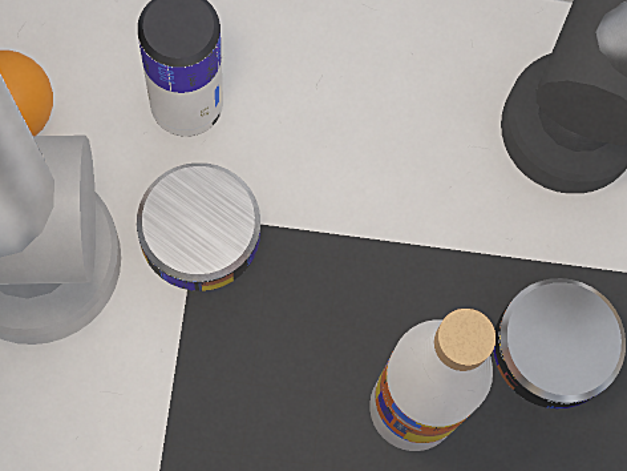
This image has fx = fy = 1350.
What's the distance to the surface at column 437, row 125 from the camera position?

98.9cm, roughly.

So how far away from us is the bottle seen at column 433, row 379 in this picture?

I'd estimate 75.7cm.

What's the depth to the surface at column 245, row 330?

That's 93.8cm.

